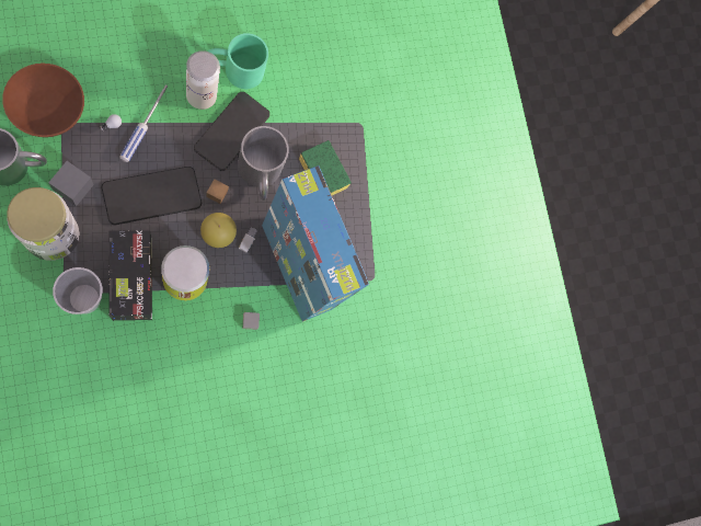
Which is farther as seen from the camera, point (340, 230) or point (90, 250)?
point (90, 250)

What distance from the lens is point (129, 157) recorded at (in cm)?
139.2

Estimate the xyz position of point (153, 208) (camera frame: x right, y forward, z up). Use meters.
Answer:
(-0.333, 1.390, 0.092)

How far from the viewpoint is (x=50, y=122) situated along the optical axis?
138.5 centimetres

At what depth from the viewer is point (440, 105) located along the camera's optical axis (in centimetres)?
154.0

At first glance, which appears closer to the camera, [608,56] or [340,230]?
[340,230]

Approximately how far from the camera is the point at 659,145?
264.6 cm

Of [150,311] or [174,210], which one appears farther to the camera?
[174,210]

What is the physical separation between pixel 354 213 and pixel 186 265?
33.5 cm

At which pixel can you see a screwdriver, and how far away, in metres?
[138,134], 1.397 metres

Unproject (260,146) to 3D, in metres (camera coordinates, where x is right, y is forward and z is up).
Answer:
(-0.160, 1.451, 0.207)

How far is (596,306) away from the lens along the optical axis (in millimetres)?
2501

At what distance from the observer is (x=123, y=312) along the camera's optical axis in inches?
50.62

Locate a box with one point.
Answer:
[312, 244]

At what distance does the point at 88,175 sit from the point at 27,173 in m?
0.113

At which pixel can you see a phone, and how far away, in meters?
(151, 195), 1.393 meters

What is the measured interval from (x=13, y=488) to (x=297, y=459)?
0.447 meters

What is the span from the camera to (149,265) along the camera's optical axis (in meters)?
1.306

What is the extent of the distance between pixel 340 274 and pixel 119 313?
0.384 m

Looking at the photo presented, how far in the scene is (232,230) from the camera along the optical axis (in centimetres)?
137.2
